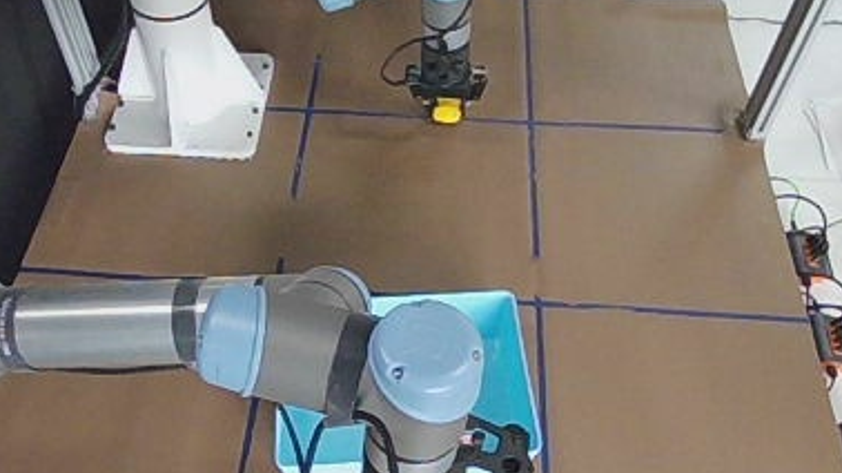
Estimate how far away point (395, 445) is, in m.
0.584
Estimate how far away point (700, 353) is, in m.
1.188
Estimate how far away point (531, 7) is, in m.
1.658
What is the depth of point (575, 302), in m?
1.237
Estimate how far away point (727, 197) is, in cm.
136.4
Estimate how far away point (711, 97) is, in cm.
150.9
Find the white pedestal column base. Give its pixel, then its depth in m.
(183, 85), 1.373 m
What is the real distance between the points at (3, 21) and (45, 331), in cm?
87.2
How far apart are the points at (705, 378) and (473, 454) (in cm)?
64.1
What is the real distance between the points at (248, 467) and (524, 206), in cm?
61.9
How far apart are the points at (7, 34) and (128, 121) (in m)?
0.232
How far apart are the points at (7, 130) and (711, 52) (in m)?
1.300
